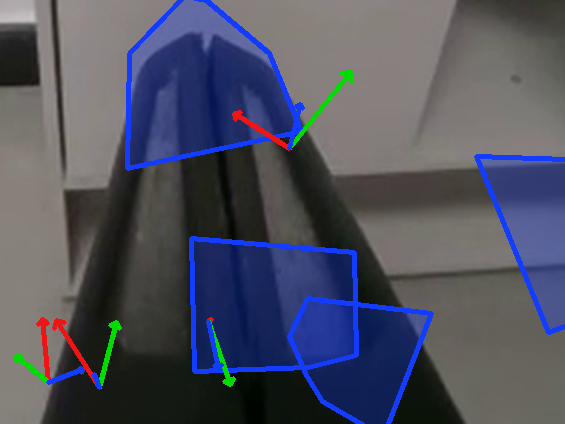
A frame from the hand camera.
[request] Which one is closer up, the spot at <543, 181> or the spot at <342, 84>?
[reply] spot at <342, 84>
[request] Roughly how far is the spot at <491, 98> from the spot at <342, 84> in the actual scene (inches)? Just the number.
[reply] 7.1
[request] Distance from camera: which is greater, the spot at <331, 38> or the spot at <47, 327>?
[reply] spot at <47, 327>
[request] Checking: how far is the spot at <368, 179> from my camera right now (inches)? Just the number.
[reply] 29.6
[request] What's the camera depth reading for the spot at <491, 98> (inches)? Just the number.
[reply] 29.2
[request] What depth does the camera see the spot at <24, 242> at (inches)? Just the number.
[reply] 30.1
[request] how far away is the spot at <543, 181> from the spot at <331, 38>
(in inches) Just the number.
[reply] 11.8
